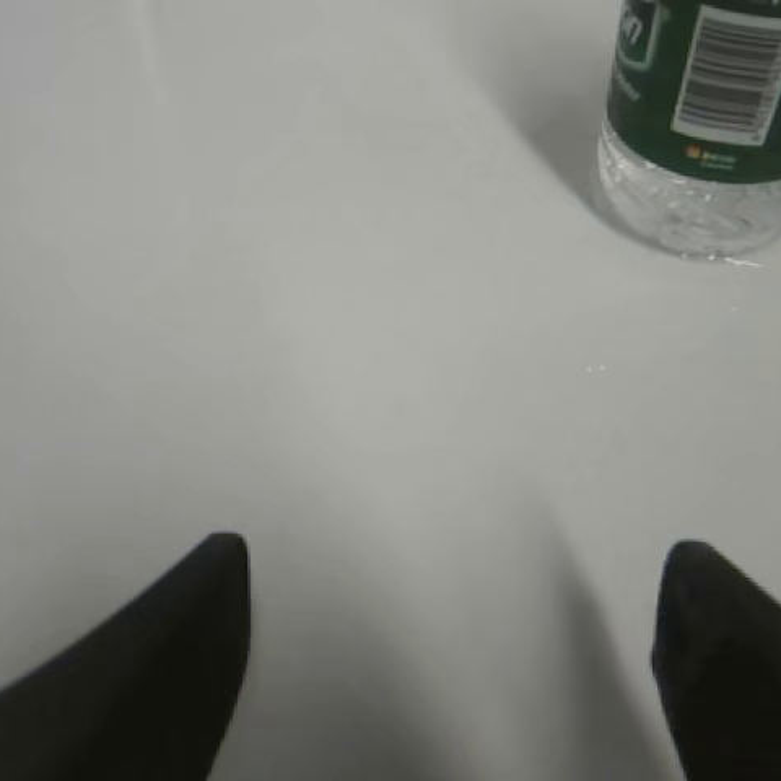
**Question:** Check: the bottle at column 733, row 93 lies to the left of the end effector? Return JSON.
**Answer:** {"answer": false}

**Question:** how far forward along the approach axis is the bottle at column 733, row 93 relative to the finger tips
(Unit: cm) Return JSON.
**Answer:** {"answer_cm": 7.2}

